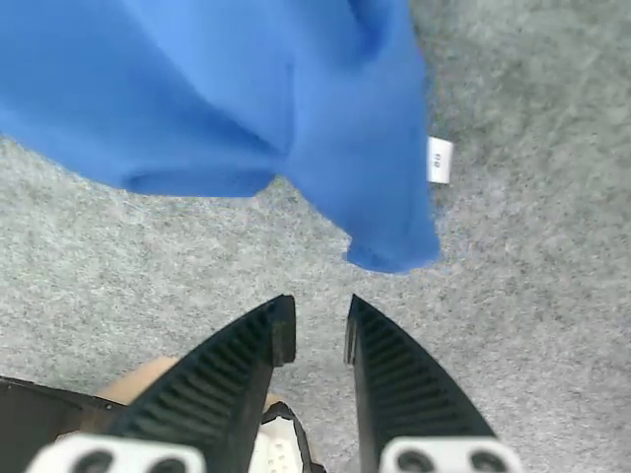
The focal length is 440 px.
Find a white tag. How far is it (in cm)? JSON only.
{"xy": [440, 160], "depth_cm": 17.4}
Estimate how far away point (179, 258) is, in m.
0.210
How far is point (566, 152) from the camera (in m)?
0.169
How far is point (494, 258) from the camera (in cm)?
19.8
